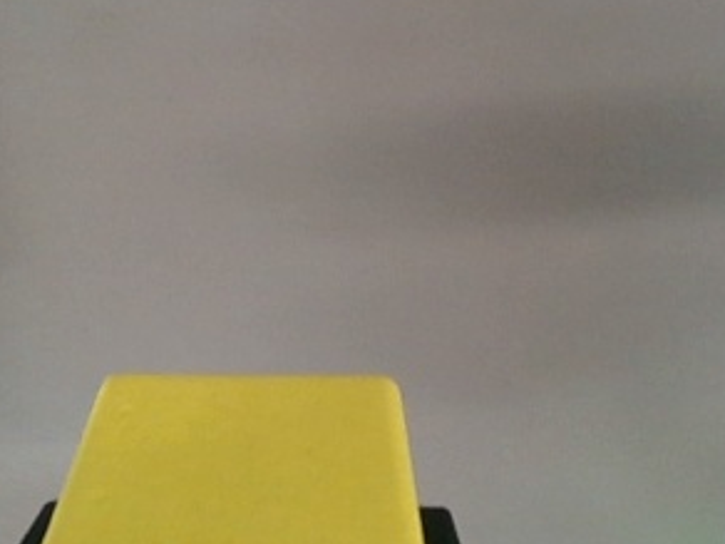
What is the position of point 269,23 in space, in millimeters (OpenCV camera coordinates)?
(-44, -116, 440)

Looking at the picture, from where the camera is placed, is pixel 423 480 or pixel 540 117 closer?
pixel 540 117

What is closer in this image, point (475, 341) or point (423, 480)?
point (475, 341)

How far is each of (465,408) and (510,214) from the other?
12.9 centimetres

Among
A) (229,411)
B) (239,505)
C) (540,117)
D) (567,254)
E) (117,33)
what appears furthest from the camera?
(567,254)

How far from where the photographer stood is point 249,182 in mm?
483

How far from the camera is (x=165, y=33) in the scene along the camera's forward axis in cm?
43.9

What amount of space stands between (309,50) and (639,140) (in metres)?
0.172

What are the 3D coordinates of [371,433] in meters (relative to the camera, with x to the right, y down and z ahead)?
(0.001, 0.024, 0.148)

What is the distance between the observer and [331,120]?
18.46 inches

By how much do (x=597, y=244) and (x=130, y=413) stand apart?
0.403m

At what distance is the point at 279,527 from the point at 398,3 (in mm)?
352

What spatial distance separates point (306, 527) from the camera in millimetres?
127

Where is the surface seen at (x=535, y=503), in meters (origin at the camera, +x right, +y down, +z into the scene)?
(0.107, 0.144, 0.616)

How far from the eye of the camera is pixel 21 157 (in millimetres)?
466

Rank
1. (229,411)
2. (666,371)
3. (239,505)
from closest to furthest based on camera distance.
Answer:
1. (239,505)
2. (229,411)
3. (666,371)

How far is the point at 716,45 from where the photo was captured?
46.2 cm

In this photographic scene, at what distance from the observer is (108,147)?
46.7cm

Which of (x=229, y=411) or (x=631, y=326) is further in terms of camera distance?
(x=631, y=326)

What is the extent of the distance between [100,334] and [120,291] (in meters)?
0.030

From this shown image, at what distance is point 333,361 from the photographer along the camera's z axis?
0.547 metres

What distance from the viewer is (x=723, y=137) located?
48.8cm

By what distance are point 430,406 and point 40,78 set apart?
0.284 metres
